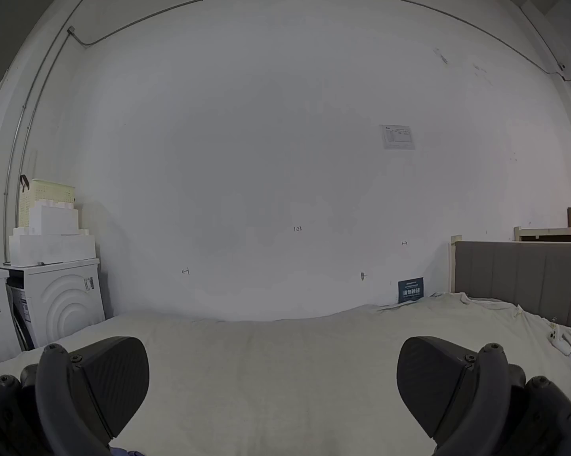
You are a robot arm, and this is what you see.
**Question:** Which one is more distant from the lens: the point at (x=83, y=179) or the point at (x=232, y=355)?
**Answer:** the point at (x=83, y=179)

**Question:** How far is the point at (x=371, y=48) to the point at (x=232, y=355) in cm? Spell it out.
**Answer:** two hundred one centimetres

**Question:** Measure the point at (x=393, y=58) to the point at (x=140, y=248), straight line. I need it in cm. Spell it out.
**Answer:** two hundred sixteen centimetres

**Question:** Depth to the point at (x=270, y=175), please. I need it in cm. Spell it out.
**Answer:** one hundred eighteen centimetres

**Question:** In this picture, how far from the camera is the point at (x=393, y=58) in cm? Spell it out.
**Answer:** one hundred twenty-one centimetres

